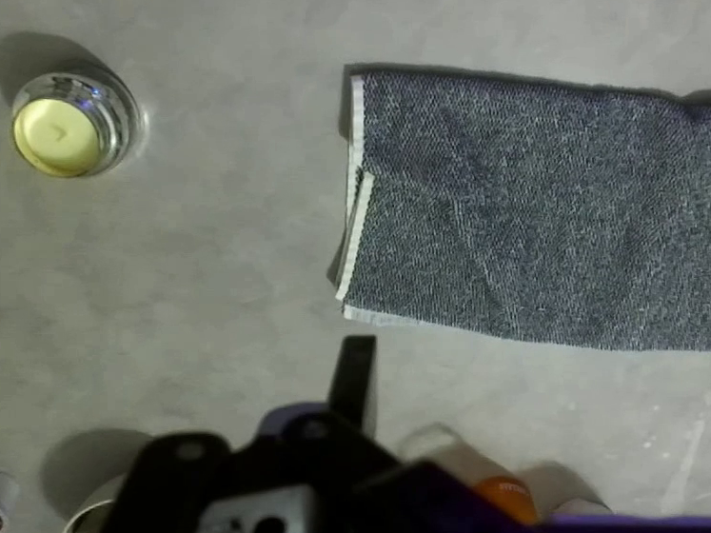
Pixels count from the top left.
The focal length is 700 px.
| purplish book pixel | Not in view |
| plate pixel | Plate not visible |
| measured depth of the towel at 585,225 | 0.590m |
